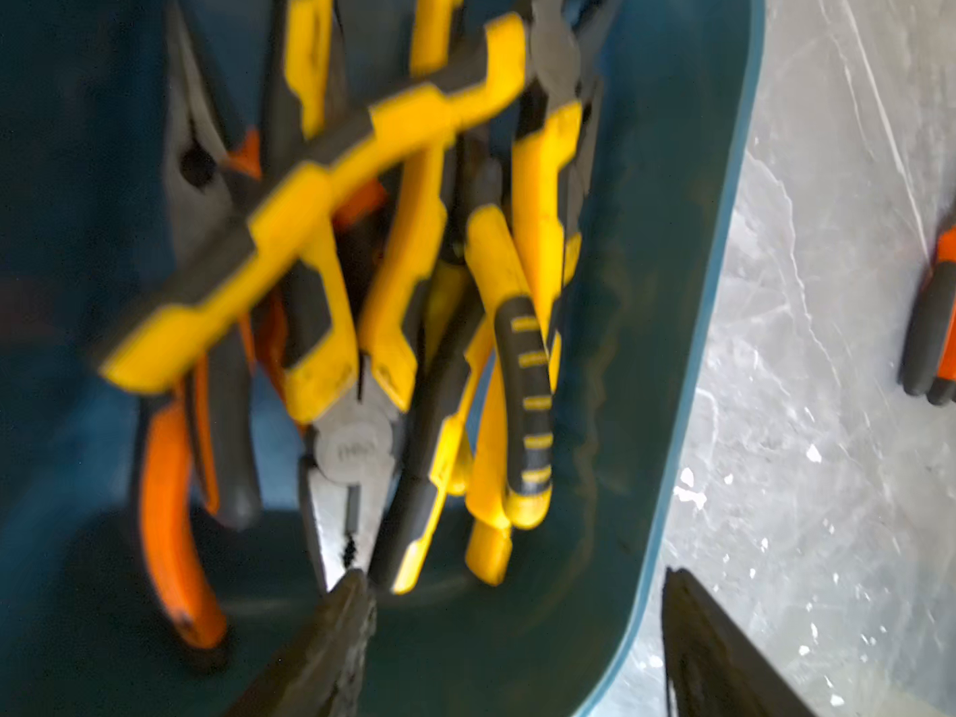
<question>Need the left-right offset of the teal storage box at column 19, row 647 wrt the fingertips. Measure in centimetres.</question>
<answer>Maybe 11.3 cm to the left.</answer>
